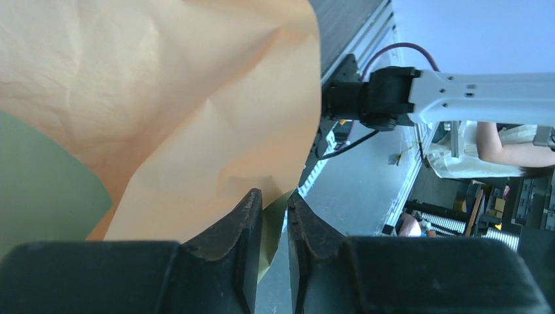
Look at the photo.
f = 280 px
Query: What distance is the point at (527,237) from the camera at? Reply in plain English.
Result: The point at (527,237) sits about 3.37 m away.
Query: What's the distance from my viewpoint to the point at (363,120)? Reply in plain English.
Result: It's roughly 0.43 m from the lens.
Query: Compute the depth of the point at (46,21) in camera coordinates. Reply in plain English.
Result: Close to 0.19 m.
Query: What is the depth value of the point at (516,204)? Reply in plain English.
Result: Approximately 5.39 m.
